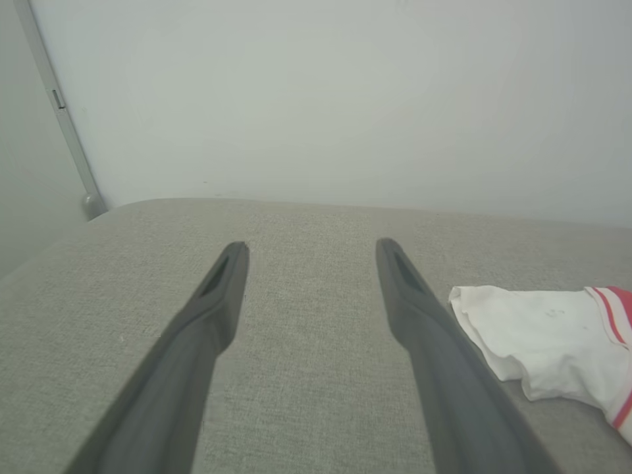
In this picture, how far from the camera is the pale wall at (369, 99), in mm? Roughly is fine.
537 millimeters

need distance the pale wall at (369, 99) to the point at (617, 453)
[mm] Roughly is fine.
520 millimeters

How much distance separates the camera from the point at (386, 178), in mm? Roughly is fine.
604 millimeters

Tell me if the point at (18, 433) is farther away than the point at (442, 223). Answer yes or no.
no

Please compare the point at (617, 453) and the point at (95, 172) and say which is nearer to the camera.
the point at (617, 453)

How far does the camera sit from the point at (172, 394), in mm? Roughly is fine.
63 millimeters

Along the viewing direction, how far away is the point at (317, 45), in mm? Roughly is fine.
508 millimeters

